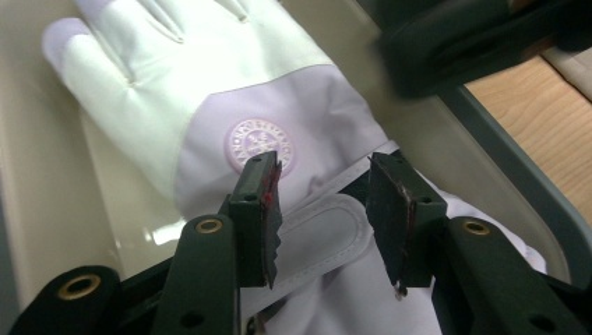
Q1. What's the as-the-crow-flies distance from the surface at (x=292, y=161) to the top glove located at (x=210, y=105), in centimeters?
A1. That's roughly 3.8 cm.

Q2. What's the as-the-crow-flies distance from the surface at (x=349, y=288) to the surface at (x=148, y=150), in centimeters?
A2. That's roughly 9.5 cm.

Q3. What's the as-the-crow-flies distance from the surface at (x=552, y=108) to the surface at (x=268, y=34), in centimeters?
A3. That's roughly 27.0 cm.

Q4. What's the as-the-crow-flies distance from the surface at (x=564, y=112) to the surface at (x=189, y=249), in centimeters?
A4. That's roughly 33.0 cm.

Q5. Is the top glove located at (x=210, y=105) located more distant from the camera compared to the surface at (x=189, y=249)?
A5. Yes

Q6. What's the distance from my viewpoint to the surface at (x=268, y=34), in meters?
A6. Close to 0.129 m.

